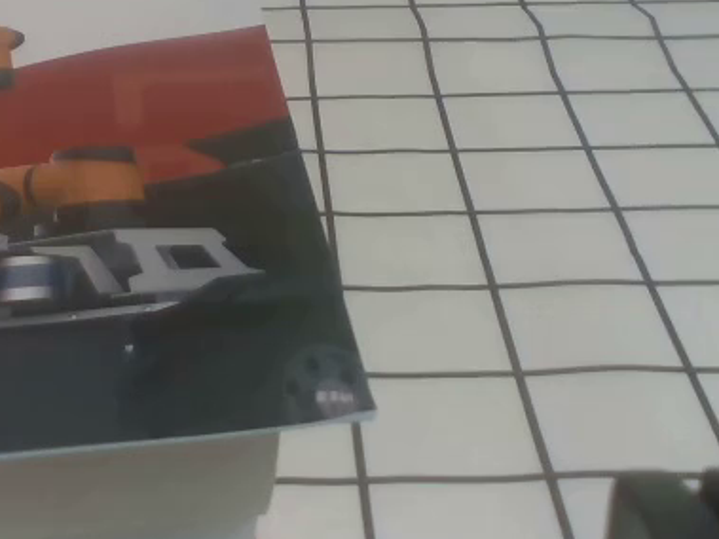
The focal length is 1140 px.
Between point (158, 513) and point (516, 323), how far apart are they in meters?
0.260

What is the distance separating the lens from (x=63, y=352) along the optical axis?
0.240 meters

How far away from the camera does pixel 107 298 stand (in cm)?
25.6

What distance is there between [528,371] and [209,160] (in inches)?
4.36

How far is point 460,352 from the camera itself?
34.2cm

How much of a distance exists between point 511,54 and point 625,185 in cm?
10.3

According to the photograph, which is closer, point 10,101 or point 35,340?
point 35,340

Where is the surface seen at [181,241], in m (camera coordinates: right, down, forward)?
(-0.043, -0.007, 0.276)

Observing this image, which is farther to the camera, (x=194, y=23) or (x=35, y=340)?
(x=194, y=23)

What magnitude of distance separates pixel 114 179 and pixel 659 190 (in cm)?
20.7

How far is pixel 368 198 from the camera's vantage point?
405 mm

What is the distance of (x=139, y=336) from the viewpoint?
24.5 centimetres

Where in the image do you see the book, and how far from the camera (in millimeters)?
(38, 152), 304 millimeters

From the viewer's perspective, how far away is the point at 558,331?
35.2 centimetres

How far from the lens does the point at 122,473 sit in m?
0.234

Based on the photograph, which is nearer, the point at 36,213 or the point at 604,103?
the point at 36,213

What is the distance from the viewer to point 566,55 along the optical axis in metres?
0.498

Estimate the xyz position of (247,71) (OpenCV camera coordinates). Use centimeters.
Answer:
(-3.4, -6.0, 34.7)
